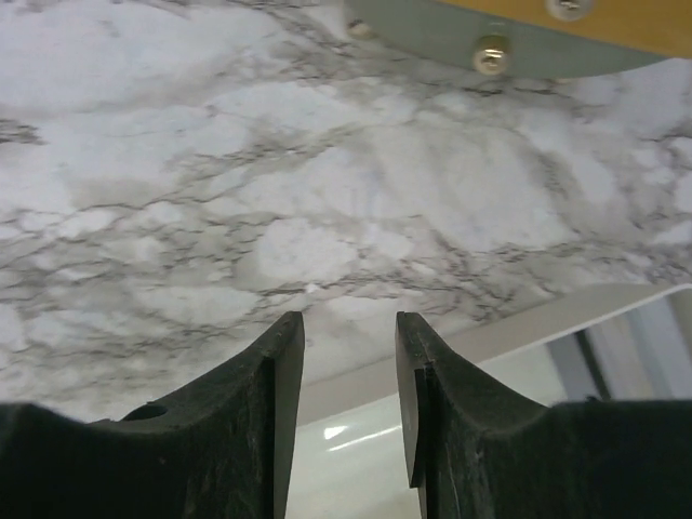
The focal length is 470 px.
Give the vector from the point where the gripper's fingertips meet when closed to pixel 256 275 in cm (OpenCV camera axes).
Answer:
(-6.0, -0.9, 16.5)

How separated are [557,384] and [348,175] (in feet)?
0.721

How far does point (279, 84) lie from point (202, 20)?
2.49 inches

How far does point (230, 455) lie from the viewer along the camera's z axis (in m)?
0.071

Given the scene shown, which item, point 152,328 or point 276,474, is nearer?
point 276,474

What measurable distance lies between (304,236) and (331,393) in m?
0.105

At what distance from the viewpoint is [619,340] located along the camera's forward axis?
28.9 centimetres

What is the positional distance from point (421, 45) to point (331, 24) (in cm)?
6.9

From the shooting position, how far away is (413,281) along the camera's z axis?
12.94 inches

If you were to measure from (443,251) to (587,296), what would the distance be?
4.20 inches

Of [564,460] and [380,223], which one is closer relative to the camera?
[564,460]

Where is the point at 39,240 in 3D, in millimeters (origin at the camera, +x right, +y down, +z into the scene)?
(-188, -12, 296)

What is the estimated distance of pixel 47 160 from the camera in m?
0.297

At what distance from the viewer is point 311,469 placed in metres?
0.317

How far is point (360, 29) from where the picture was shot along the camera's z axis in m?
0.325

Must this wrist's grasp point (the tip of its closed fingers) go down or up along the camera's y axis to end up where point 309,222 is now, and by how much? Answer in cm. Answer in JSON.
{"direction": "up", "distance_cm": 4.4}

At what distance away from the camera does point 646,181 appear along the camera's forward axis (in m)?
0.357

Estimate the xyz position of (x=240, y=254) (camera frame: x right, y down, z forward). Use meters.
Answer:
(-0.069, -0.003, 0.313)

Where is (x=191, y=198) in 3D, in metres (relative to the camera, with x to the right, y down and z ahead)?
(-0.099, -0.039, 0.309)

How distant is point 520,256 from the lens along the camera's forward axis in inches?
13.40

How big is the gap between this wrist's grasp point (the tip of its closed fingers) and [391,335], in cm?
18.3

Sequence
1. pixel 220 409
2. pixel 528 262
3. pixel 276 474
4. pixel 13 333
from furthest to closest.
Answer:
1. pixel 528 262
2. pixel 13 333
3. pixel 276 474
4. pixel 220 409

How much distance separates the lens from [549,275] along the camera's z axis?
1.127 feet

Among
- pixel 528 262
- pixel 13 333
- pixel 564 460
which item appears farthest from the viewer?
pixel 528 262

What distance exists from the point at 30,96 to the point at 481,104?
295mm

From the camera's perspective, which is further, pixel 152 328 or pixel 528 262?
pixel 528 262

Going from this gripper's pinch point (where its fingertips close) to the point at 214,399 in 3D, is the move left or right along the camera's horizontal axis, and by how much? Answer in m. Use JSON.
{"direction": "left", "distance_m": 0.024}
